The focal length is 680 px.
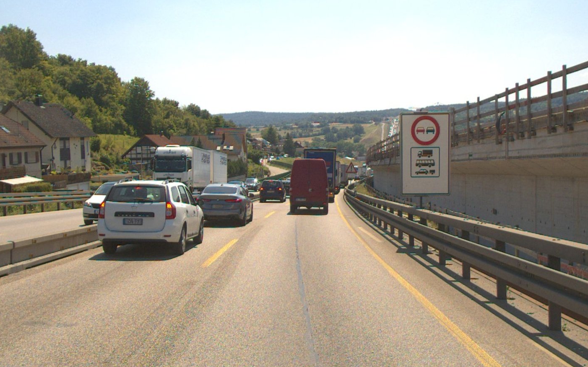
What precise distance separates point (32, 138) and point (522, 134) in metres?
70.2

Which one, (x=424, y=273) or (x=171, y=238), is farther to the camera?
(x=171, y=238)

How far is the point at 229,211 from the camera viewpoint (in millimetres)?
22841

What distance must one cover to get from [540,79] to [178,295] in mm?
14212

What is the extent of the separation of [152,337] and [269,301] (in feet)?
8.01

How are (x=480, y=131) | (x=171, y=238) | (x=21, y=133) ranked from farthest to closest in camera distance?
(x=21, y=133), (x=480, y=131), (x=171, y=238)

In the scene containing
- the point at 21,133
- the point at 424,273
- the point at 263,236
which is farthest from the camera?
the point at 21,133

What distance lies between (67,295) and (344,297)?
12.4 ft

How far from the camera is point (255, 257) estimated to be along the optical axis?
1427 cm

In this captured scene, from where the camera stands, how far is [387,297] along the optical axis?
936 centimetres

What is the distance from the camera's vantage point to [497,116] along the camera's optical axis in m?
23.7

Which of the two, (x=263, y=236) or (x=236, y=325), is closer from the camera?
(x=236, y=325)

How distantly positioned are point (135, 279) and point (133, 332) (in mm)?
4036

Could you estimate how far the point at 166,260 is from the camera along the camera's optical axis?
13431mm

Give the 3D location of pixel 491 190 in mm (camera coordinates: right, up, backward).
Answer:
(8489, -305, -28946)

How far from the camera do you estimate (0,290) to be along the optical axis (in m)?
9.66

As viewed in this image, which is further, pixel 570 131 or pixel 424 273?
pixel 570 131

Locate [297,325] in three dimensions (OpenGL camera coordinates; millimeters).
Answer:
(41, -1478, -7398)

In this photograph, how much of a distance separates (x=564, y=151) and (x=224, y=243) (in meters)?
9.48

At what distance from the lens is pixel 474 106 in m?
27.1

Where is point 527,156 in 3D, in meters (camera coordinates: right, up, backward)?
(7.38, 0.83, -21.25)

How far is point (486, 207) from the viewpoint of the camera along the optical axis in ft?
98.0

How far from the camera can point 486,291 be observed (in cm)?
1000
